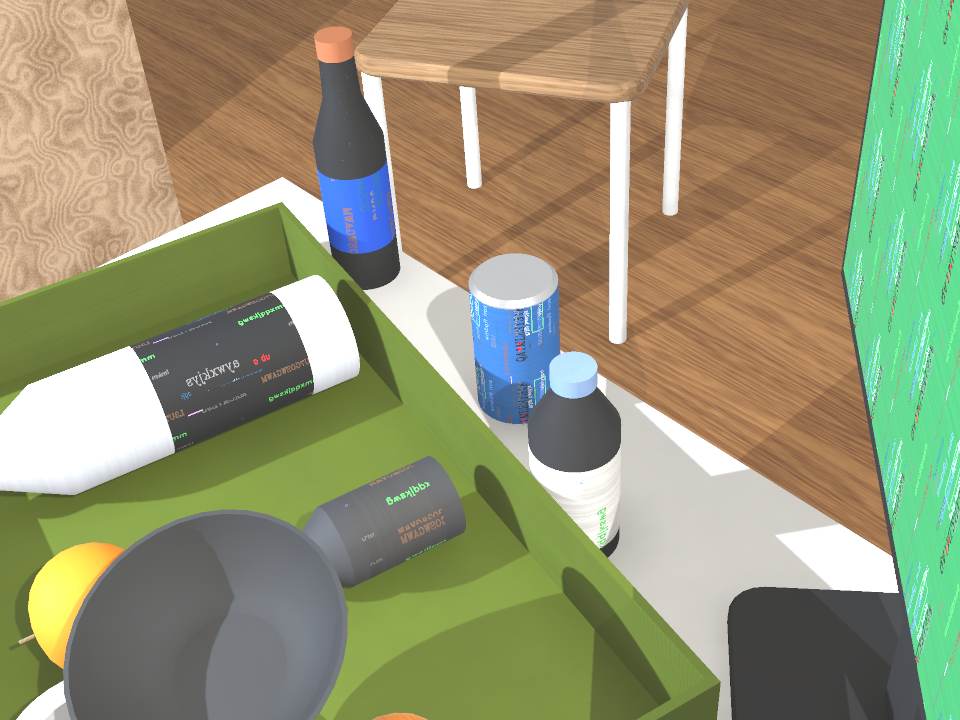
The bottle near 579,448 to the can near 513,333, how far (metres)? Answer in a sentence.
The straight-line distance between the bottle near 579,448 and the can near 513,333 is 0.146 m.
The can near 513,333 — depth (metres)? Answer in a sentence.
The can near 513,333 appears at a camera distance of 0.906 m.
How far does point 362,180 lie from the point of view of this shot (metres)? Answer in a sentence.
Looking through the camera, point 362,180 is about 1.045 m away.
